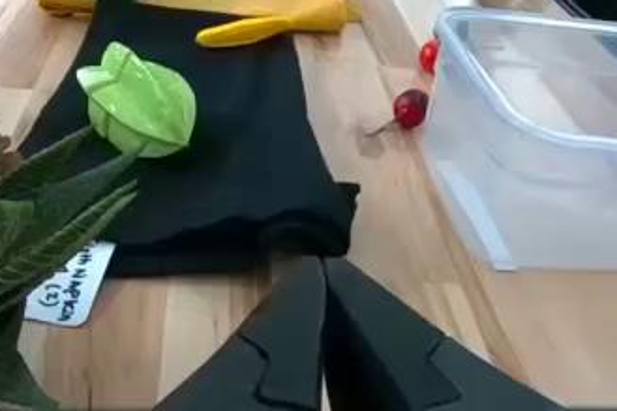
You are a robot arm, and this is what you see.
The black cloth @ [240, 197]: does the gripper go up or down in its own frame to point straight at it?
down

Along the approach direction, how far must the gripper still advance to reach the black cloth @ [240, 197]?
15.9 cm

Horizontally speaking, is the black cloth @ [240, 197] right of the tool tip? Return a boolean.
false

